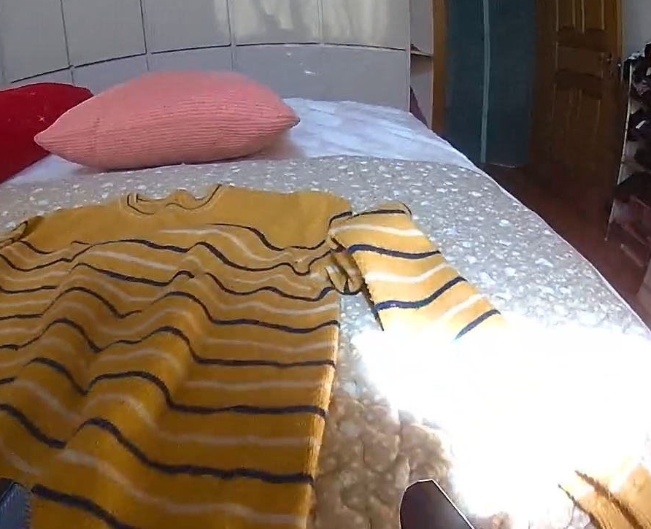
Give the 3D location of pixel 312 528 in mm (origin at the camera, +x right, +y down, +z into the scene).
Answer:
(-1, 112, 170)

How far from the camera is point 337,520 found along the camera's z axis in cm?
17.5

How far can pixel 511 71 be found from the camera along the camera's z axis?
2.92 meters

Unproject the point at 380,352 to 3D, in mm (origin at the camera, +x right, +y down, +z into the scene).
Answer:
(36, 55, 285)

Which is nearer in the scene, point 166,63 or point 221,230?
point 221,230

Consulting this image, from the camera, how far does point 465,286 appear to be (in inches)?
12.95

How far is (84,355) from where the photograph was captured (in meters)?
0.23

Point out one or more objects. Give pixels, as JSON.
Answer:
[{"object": "cuff", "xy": [626, 521]}]

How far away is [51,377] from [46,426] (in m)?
0.03

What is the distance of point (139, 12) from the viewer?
1864 millimetres

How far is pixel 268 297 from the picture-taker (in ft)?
1.06

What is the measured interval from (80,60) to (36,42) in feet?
0.99

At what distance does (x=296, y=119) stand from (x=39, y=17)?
6.980 ft

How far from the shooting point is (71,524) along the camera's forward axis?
12.9 cm

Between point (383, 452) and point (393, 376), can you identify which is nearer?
point (383, 452)

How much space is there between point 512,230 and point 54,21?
7.903ft

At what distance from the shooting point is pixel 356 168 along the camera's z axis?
67.2cm

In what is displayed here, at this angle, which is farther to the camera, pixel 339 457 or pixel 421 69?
pixel 421 69
